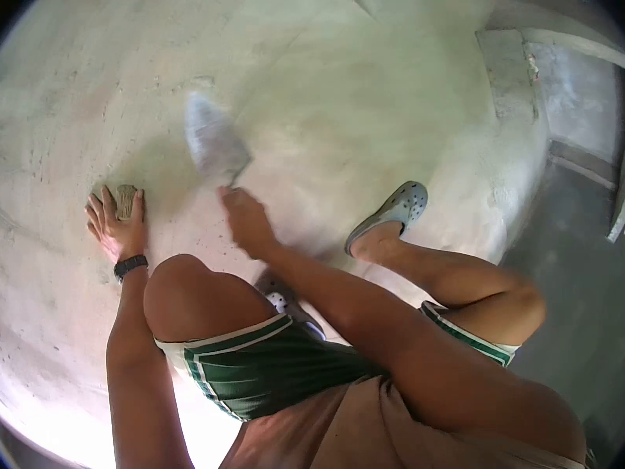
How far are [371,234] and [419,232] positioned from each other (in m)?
0.29

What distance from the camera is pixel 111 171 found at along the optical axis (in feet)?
1.15

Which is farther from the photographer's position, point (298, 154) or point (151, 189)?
point (298, 154)

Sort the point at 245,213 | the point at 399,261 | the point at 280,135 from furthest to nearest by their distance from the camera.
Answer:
the point at 399,261
the point at 280,135
the point at 245,213

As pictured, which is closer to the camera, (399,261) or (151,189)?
(151,189)

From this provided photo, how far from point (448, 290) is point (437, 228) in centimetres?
46.7

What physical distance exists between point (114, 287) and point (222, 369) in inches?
17.02

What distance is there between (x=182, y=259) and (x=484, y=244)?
57.91 inches

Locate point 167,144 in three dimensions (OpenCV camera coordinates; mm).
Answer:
(-284, -179, 387)

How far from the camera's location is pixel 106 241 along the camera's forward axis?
0.34 meters

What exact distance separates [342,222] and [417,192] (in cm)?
24.2

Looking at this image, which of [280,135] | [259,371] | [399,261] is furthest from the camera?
[399,261]

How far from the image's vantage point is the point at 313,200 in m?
0.57

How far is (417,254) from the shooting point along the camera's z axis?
540mm

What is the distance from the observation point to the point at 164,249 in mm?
464

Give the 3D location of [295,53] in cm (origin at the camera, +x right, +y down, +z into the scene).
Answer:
(-3.5, -38.3, 40.2)

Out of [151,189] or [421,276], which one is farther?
[421,276]

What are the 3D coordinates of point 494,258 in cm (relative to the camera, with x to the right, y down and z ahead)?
(130.5, 15.9, 135.5)

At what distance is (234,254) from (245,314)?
0.27 m

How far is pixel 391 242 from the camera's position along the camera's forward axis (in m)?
0.58

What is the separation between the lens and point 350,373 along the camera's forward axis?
1.040 feet

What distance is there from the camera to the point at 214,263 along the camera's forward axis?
53.0cm

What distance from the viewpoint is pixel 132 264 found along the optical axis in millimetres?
363
